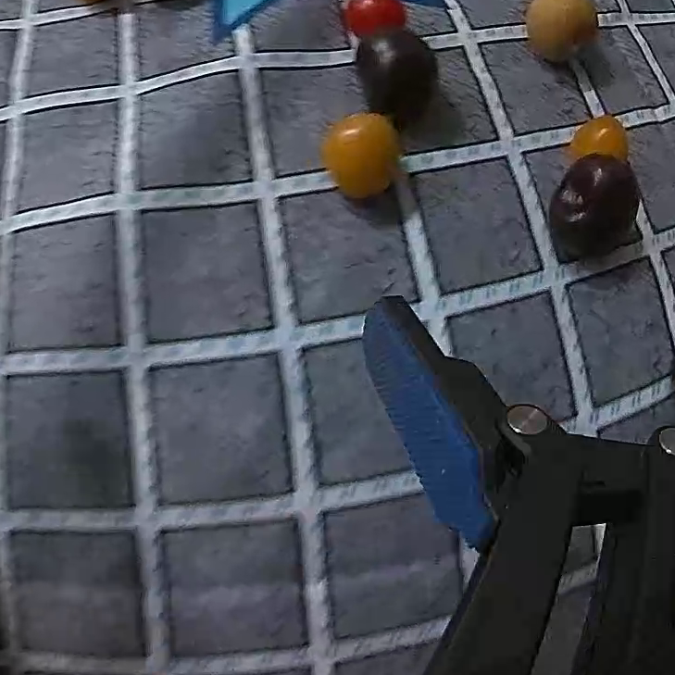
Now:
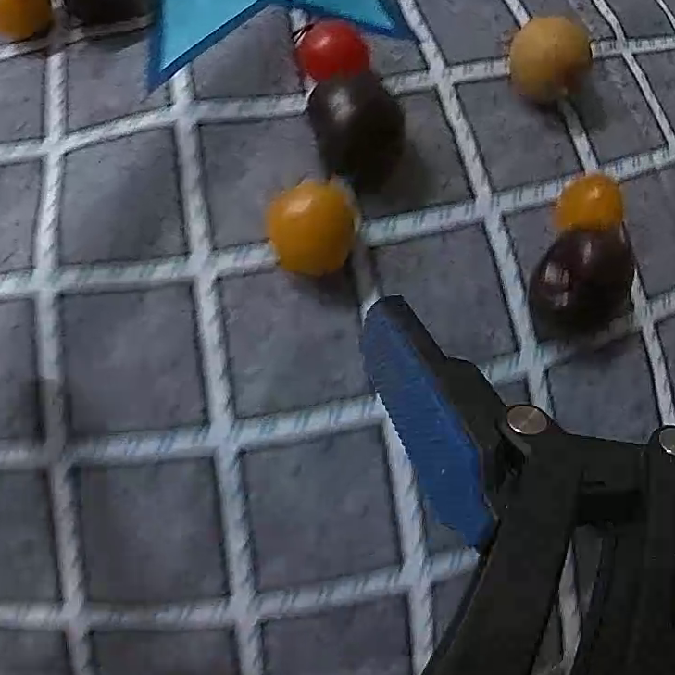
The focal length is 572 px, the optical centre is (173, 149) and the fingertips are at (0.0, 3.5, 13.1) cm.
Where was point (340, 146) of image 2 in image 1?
[382, 91]
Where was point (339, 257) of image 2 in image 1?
[384, 182]
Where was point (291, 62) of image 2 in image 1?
[337, 23]
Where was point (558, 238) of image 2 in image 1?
[572, 166]
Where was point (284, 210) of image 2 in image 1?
[337, 136]
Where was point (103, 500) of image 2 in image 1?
[177, 399]
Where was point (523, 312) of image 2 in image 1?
[544, 236]
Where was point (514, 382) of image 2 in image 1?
[539, 295]
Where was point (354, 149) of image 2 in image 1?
[394, 95]
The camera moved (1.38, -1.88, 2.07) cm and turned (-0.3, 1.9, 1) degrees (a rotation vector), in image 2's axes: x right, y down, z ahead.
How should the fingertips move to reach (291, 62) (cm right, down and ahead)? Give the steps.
Same point in image 1: (337, 23)
Lens distortion: too large to triangulate
Estimated depth ≈ 16.7 cm
Right of the camera = (x - centre x) * depth / focal length = (291 - 173) * 16.7 / 572 = 3.4 cm
Down from the camera = (y - centre y) * depth / focal length = (62 - 149) * 16.7 / 572 = -2.5 cm
Offset = (right, down, depth) - fingertips = (3.4, -2.5, 16.7) - (0.0, 3.5, 13.1) = (3.4, -6.0, 3.6) cm
Between the fingers? no
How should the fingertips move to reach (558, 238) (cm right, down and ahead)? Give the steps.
Same point in image 1: (572, 166)
Lens distortion: too large to triangulate
Estimated depth ≈ 11.2 cm
Right of the camera ≈ 9.1 cm
Down from the camera ≈ 2.1 cm
Offset = (right, down, depth) - fingertips = (9.1, 2.1, 11.2) - (0.0, 3.5, 13.1) = (9.1, -1.4, -1.9) cm
Between the fingers? no
